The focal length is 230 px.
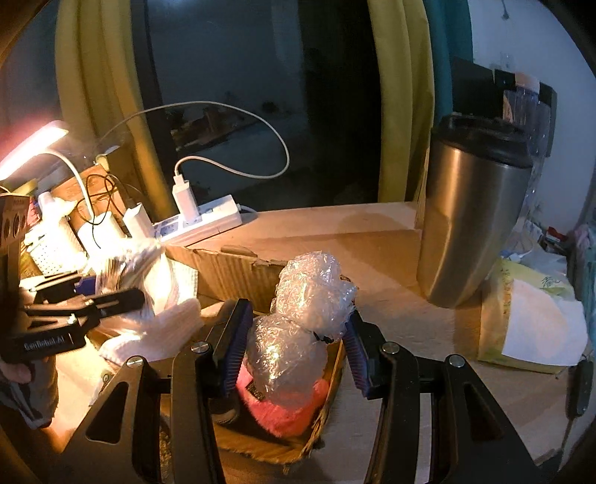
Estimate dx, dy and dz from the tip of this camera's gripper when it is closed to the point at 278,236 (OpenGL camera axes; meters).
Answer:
(-0.023, 0.047, -0.191)

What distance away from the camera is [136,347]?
14.2 cm

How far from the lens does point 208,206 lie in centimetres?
36.9

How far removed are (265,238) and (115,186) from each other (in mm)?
310

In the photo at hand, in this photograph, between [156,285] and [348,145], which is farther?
[348,145]

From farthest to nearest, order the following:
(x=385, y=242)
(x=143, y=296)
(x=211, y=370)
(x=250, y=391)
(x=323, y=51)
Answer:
(x=323, y=51), (x=385, y=242), (x=143, y=296), (x=250, y=391), (x=211, y=370)

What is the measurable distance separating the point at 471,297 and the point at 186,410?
257 mm

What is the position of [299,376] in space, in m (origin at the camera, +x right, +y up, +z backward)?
(0.002, -0.051, -0.078)

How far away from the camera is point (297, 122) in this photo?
2.140 feet

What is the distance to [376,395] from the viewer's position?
62 millimetres

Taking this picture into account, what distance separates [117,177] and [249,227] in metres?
0.287

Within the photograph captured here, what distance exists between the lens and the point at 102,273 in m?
0.141

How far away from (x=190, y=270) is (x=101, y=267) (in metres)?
0.094

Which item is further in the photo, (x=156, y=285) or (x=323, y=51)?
(x=323, y=51)

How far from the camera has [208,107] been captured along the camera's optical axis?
51.8cm

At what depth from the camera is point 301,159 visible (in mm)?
726

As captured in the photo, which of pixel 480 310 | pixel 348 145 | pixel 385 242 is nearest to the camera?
pixel 480 310

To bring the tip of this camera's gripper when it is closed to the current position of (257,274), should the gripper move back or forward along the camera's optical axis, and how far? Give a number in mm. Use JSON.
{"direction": "forward", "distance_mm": 56}

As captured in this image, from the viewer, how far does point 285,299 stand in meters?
0.101

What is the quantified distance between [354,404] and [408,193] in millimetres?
778

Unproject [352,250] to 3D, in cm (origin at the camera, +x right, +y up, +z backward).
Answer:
(7.1, -0.9, -27.4)

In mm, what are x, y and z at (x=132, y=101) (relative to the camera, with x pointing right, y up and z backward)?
(-323, 284, -304)

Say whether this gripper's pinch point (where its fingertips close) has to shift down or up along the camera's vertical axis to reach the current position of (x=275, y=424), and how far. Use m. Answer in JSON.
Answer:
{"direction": "down", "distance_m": 0.076}

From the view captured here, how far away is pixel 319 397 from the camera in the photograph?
124mm

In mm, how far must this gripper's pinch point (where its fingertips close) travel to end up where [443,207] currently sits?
126

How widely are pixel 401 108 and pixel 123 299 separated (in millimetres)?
758
